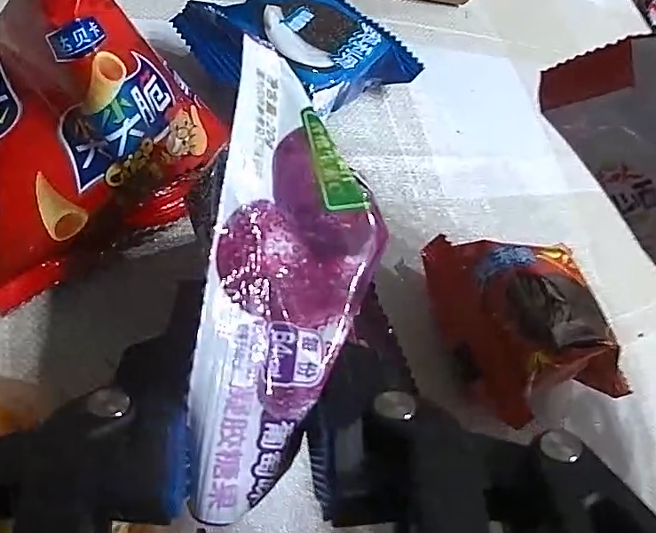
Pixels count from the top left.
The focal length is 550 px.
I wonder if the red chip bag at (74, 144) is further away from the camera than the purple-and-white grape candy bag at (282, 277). Yes
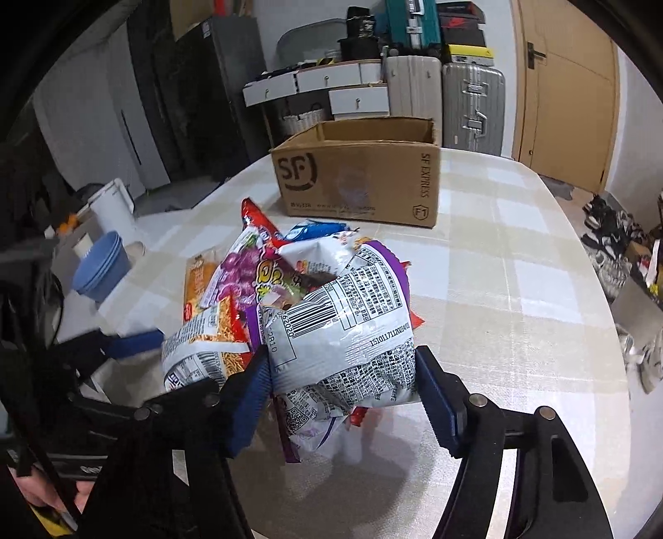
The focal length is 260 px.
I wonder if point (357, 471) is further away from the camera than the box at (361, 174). No
